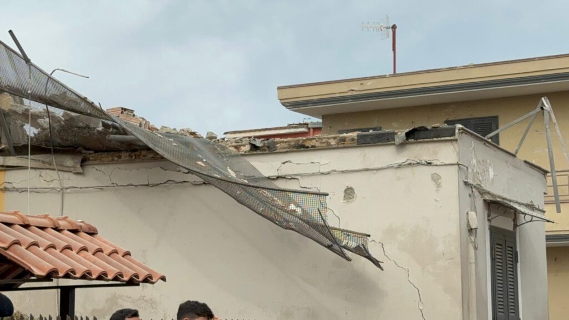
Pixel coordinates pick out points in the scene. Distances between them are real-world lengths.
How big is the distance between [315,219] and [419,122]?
10706mm

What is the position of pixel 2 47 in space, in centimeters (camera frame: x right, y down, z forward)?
(-281, -112, 848)

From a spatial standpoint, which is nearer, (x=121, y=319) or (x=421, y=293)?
(x=121, y=319)

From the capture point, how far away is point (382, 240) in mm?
9328

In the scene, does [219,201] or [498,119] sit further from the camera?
[498,119]

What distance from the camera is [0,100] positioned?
955cm

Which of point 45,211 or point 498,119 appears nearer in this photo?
point 45,211

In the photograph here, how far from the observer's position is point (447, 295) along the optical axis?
893 cm

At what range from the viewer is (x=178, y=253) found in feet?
32.9

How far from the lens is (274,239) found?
9672 millimetres

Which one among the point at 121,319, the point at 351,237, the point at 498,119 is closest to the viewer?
the point at 121,319

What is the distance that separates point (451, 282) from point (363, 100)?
33.2ft

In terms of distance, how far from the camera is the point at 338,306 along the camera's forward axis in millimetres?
9328

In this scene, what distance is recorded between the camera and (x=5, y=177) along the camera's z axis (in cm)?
1064

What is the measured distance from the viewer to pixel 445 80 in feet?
59.5

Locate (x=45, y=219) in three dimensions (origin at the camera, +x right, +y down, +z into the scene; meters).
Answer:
(-1.89, 0.47, 6.71)

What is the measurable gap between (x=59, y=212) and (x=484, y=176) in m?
5.18

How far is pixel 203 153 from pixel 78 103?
146 centimetres

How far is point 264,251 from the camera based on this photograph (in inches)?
382

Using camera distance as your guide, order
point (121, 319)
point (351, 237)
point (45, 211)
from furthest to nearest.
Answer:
1. point (45, 211)
2. point (351, 237)
3. point (121, 319)

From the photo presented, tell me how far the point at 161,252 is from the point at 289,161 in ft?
6.18

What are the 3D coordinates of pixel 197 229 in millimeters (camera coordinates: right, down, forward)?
(-1022, 813, 9992)

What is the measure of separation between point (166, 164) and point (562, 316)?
11217mm
